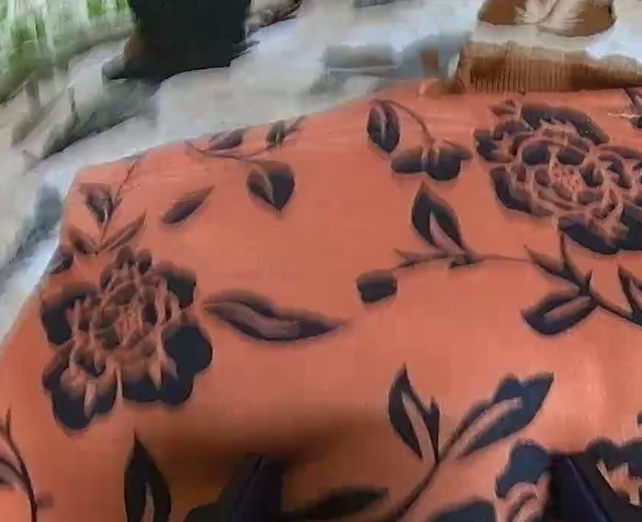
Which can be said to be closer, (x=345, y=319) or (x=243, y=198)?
(x=345, y=319)

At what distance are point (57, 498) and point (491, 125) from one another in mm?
197

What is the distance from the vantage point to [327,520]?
94 millimetres

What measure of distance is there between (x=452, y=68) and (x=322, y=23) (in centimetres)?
17.1

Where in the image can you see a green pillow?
[14, 41]

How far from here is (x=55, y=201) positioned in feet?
0.845

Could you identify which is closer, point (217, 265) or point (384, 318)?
point (384, 318)

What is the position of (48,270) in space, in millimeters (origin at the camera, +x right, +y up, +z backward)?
(-119, 1, -177)

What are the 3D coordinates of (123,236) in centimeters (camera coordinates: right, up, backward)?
(-7.9, 1.2, -17.4)

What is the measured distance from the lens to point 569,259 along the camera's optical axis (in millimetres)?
122

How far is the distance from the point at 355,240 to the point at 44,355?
0.376ft

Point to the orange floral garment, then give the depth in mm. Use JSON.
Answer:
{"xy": [491, 314], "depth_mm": 113}

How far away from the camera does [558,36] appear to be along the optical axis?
31.3 cm

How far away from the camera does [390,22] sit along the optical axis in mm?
370

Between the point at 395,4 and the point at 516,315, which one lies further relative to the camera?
the point at 395,4

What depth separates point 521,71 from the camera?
0.207m

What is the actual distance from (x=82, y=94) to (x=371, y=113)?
356mm

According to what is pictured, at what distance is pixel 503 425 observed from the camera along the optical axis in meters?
0.096

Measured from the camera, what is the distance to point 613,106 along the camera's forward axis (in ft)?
0.572
